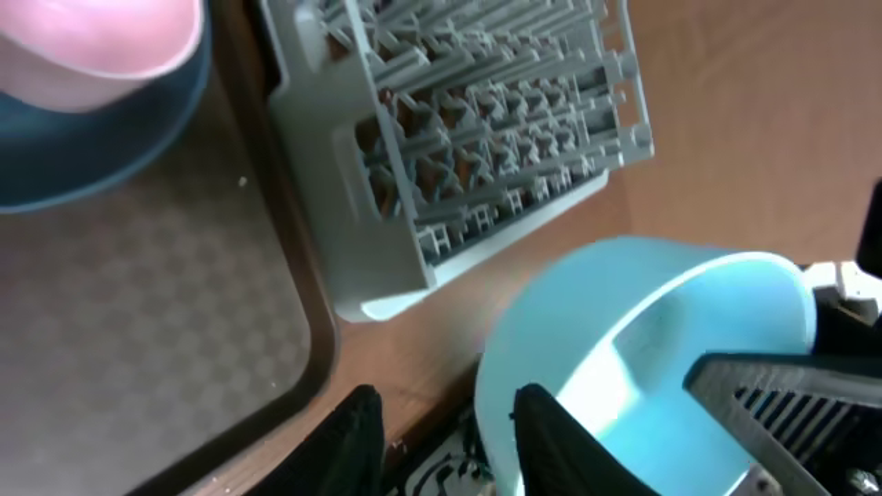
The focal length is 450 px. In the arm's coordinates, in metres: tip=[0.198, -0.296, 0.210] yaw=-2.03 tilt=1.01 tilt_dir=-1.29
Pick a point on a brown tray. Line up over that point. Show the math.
Brown tray: at (139, 317)
Where the gripper would land: (131, 349)
Error right in the picture ≈ 0.002 m
Error up in the picture ≈ 0.016 m
Picture right, in the arm's axes = (cos(yaw), sin(yaw)) = (cos(-2.03), sin(-2.03)) = (-0.443, -0.896)
Picture up, in the arm's axes = (-sin(yaw), cos(yaw)) = (0.896, -0.443)
Move = error right × picture right + error up × picture up = 0.002 × (-0.443, -0.896) + 0.016 × (0.896, -0.443) = (0.013, -0.009) m
Target = tip + move = (0.198, -0.296) + (0.013, -0.009) = (0.211, -0.305) m
Distance to move = √(0.013² + (-0.009)²) = 0.016 m
Lined up to begin with (within 0.02 m)? 0.016 < 0.02, so yes
